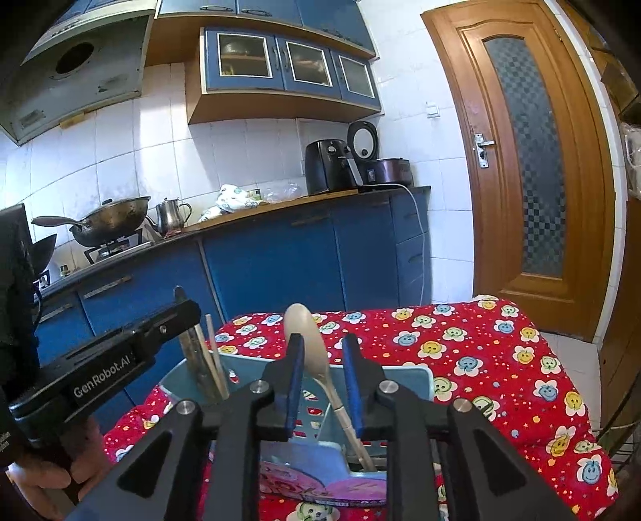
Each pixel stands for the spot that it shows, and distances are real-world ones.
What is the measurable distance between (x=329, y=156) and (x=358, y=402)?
1.151 meters

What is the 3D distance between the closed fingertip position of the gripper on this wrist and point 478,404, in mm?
194

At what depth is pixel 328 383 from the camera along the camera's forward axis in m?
0.152

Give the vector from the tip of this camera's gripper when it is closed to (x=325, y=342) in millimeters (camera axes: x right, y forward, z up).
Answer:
(6, 239, -61)

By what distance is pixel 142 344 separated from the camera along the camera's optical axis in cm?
8.4

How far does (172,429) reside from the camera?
55 millimetres

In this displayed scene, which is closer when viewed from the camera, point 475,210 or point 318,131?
point 475,210

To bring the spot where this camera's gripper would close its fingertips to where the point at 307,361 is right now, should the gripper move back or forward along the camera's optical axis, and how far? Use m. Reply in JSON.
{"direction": "forward", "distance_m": 0.019}

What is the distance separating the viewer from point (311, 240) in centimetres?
82.3

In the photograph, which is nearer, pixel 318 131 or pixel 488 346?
pixel 488 346

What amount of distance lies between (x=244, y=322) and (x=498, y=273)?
1.263 metres

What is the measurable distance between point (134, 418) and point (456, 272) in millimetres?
1558

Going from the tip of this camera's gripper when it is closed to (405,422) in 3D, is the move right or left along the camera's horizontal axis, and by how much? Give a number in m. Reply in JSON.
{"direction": "right", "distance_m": 0.024}

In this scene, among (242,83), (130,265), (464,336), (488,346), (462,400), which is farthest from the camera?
(242,83)

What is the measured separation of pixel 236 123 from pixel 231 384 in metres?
1.274

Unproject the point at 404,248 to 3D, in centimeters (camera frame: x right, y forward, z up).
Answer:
(42.5, 120.1, 15.4)

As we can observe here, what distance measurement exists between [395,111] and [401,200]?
65.4cm

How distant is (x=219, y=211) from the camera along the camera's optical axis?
70.5 centimetres

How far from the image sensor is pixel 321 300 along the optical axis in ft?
2.928

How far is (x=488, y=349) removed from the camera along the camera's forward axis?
263mm

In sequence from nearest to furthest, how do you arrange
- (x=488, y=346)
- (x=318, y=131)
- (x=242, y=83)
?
(x=488, y=346)
(x=242, y=83)
(x=318, y=131)

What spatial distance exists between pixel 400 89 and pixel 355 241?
107.3 centimetres

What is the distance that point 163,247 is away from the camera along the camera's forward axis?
0.524 metres

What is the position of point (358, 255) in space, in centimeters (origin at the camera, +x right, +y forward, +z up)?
(15.1, 98.7, 9.2)

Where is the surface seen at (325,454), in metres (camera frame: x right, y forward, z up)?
(0.002, 0.102, -0.090)

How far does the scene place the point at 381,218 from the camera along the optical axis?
1052 mm
